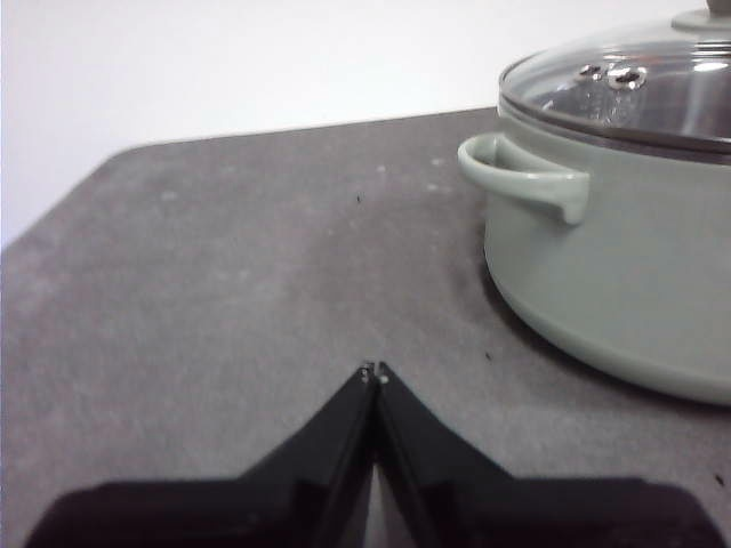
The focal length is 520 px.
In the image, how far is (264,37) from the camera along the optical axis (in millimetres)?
707

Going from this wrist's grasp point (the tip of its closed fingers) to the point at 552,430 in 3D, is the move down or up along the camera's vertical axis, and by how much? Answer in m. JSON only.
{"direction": "down", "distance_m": 0.052}

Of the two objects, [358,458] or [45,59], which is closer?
[358,458]

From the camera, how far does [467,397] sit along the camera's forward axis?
286 mm

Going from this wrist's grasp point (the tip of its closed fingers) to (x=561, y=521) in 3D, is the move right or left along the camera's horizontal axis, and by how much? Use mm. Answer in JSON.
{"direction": "right", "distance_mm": 19}

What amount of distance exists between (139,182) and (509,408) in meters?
0.542

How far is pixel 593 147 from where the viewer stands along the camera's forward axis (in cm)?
22.1

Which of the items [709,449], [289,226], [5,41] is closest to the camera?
[709,449]

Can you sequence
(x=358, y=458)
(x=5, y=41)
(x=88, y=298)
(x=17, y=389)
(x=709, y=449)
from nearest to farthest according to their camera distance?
(x=358, y=458) → (x=709, y=449) → (x=17, y=389) → (x=88, y=298) → (x=5, y=41)

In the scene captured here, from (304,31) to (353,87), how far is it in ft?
0.324

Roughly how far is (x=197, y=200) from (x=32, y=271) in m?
0.170

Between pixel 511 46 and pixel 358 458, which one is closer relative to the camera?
pixel 358 458

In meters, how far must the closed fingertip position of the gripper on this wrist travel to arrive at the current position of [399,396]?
0.023

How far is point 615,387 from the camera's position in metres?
0.281

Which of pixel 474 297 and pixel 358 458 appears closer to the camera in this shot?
pixel 358 458

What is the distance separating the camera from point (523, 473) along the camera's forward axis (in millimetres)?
244

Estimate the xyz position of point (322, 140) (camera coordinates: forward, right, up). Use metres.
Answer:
(0.703, -0.070, 0.182)

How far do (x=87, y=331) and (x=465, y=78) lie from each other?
609 mm

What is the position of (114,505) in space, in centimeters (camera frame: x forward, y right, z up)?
(5.4, -2.7, -2.4)

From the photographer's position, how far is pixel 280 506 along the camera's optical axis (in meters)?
0.054

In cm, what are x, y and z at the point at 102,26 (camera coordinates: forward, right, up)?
(68.6, -35.8, 32.7)

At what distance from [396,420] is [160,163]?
685 mm

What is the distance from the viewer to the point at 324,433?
0.093 metres

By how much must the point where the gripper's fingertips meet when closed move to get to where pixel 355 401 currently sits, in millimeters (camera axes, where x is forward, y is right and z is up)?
(-26, -4, 1)

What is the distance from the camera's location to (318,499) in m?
0.068

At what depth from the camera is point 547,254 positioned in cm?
26.3

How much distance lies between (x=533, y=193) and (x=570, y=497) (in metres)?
0.192
